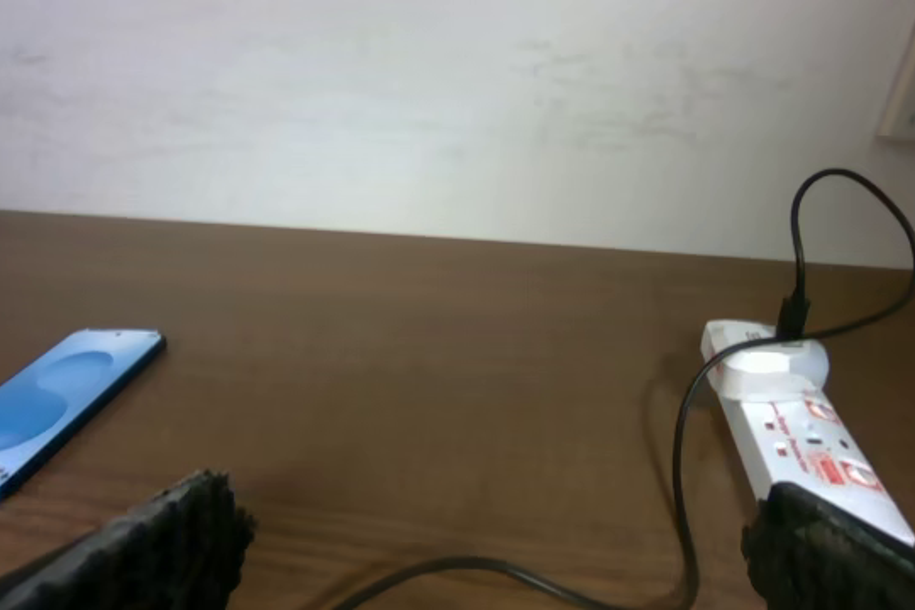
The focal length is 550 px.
[request] Placing cropped thumbnails of the socket strip at x=798, y=448 and the phone at x=26, y=417 side by side in their original left-to-right order, which would be at the right end, the socket strip at x=798, y=448 or the phone at x=26, y=417?
[reply] the socket strip
[request] Seen from the wrist camera, if a straight sideways move brings the gripper against the phone at x=26, y=417, which side of the phone at x=26, y=417, left or right, stays untouched?
[reply] left
[request] If this photo were printed mirror-reversed across a two-page spread, which page would the socket strip at x=798, y=448 be on, left or right?
[reply] left
